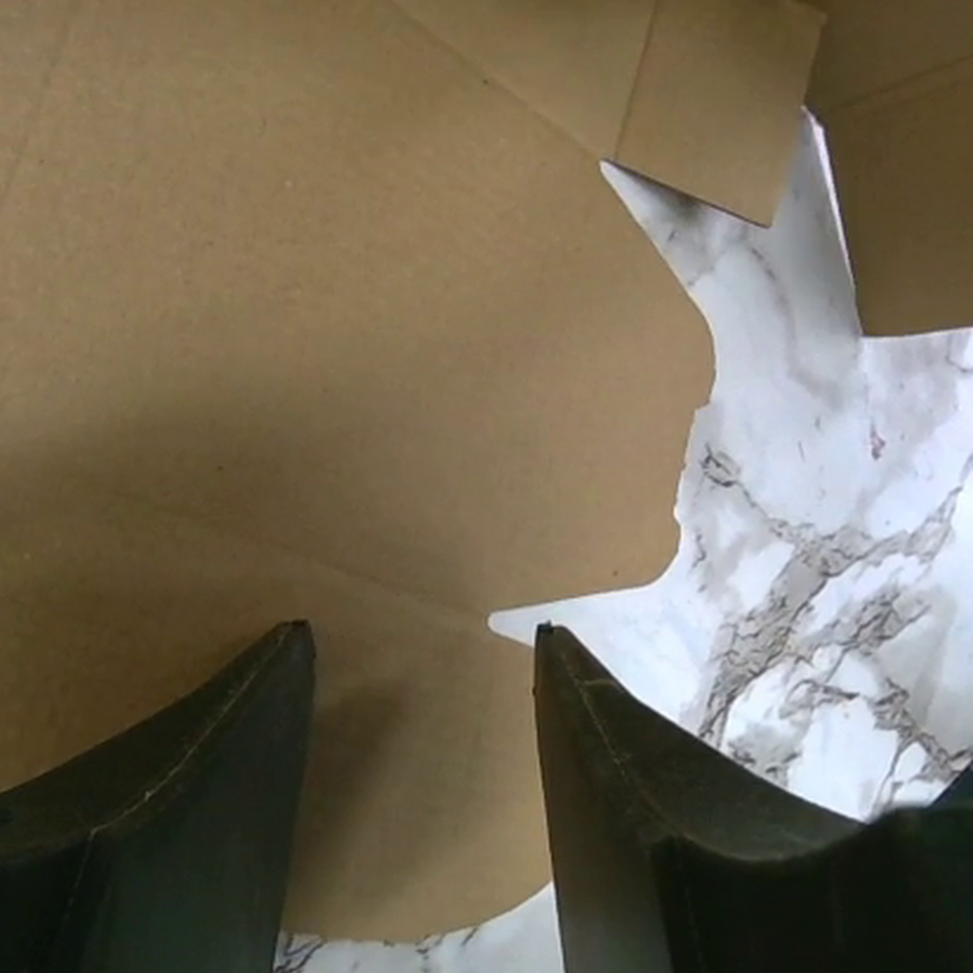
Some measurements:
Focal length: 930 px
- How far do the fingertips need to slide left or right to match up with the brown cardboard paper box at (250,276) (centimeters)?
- Roughly 2.7 centimeters to the left.
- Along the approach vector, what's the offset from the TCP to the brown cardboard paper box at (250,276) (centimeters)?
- Looks like 4.7 centimeters.
